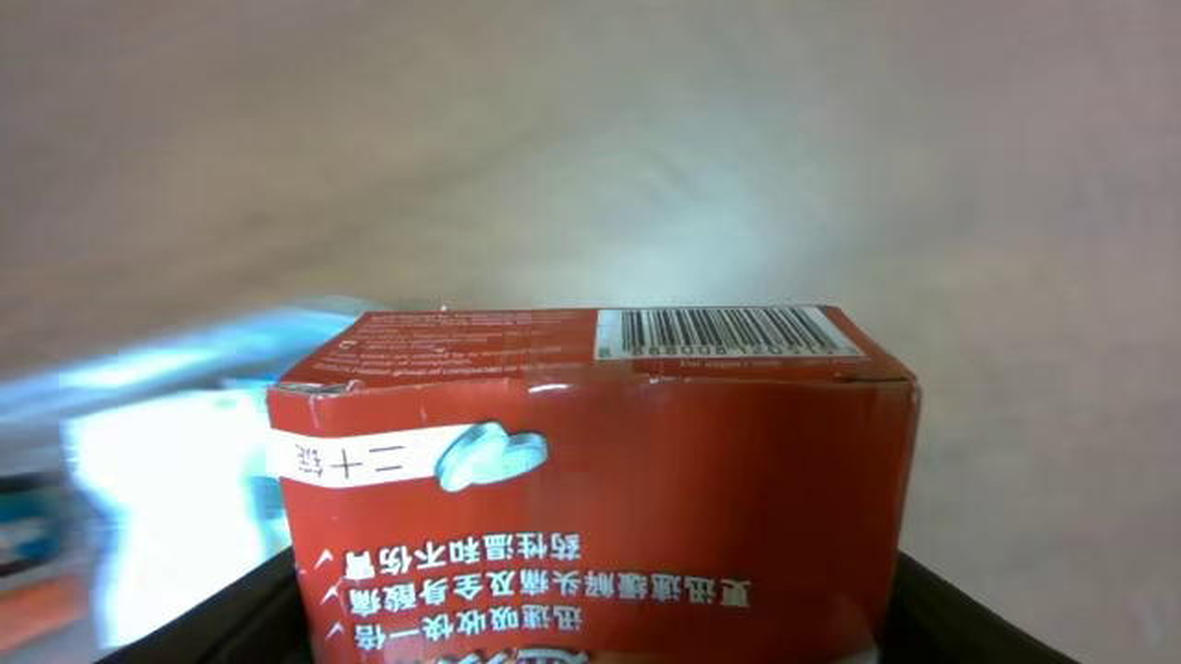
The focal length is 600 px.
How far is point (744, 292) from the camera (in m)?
0.27
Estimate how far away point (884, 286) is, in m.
0.26
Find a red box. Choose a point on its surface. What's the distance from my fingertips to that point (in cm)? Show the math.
Where the fingertips would meet: pixel (583, 549), depth ≈ 9.5 cm
Red box: pixel (591, 484), depth ≈ 6.8 cm
Ahead = object depth - fingertip depth = 6.8 - 9.5 = -2.7 cm
Right of the fingertips ≈ 0.1 cm
Down from the fingertips ≈ -1.7 cm
Total distance = sqrt(ahead^2 + right^2 + down^2) = sqrt((-2.7)^2 + 0.1^2 + (-1.7)^2) = 3.2 cm
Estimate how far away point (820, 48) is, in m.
0.27
